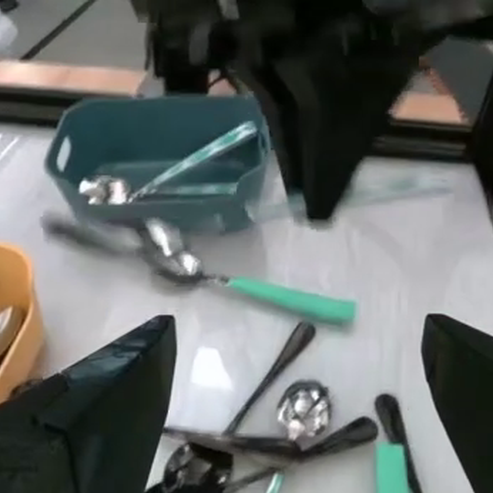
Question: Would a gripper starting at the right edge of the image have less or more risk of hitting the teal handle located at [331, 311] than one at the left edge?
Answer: More.

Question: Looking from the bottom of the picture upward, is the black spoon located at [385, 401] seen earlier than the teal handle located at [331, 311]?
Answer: Yes.

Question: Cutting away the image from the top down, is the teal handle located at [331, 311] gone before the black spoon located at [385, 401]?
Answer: Yes.

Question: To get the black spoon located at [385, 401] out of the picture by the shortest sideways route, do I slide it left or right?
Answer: Right.

